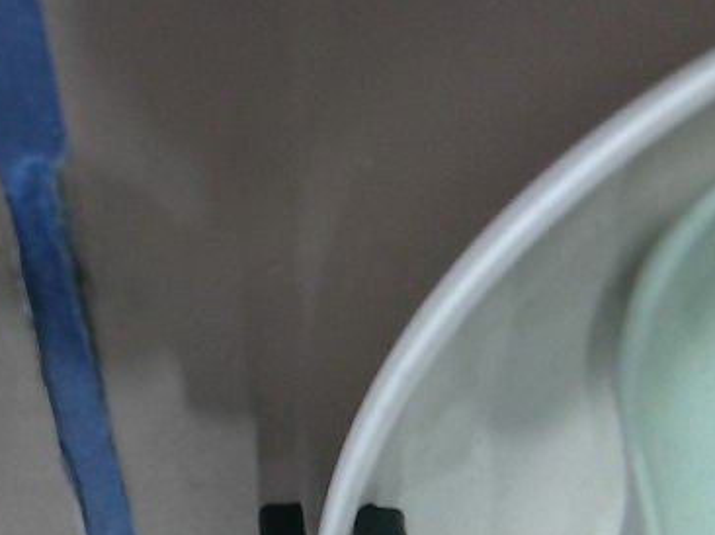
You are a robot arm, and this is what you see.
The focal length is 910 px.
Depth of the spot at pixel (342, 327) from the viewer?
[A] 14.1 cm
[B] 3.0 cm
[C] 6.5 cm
[A] 14.1 cm
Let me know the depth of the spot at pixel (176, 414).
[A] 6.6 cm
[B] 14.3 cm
[B] 14.3 cm
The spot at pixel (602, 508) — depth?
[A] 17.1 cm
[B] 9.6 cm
[A] 17.1 cm
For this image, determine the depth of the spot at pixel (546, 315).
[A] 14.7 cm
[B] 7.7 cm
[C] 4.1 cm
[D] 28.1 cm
[A] 14.7 cm
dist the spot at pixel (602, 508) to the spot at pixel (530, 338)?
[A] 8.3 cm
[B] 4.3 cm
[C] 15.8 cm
[B] 4.3 cm
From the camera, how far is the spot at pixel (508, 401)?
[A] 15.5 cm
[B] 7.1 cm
[A] 15.5 cm
